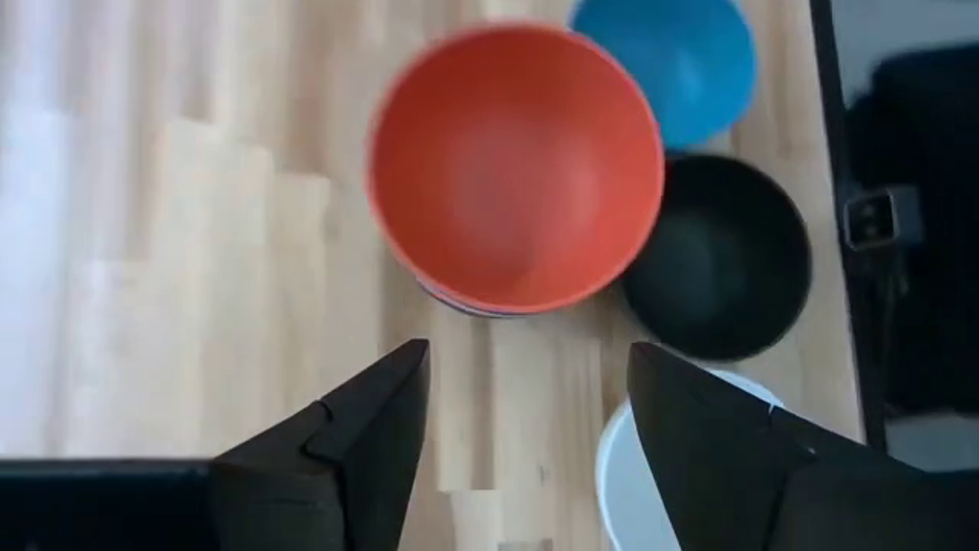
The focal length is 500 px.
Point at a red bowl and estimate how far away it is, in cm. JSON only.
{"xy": [517, 166], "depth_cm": 28.9}
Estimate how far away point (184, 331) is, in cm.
36.8
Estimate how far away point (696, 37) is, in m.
0.416
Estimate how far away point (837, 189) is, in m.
0.458
